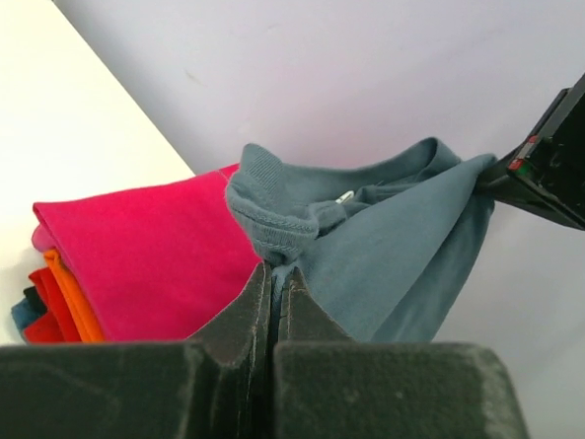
### The surface at column 212, row 331 farther than the surface at column 352, row 407 by, in centimetres?
5.5

### Which one is more in the foreground, the surface at column 239, row 239 or the surface at column 294, row 35?
surface at column 239, row 239

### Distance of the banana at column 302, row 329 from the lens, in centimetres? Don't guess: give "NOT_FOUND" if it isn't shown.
NOT_FOUND

### Find a magenta-pink t-shirt. Give the pixel, then the depth in centimetres. Don't guess: give "NOT_FOUND" if it isn't shown.
column 150, row 262, 28.1 cm

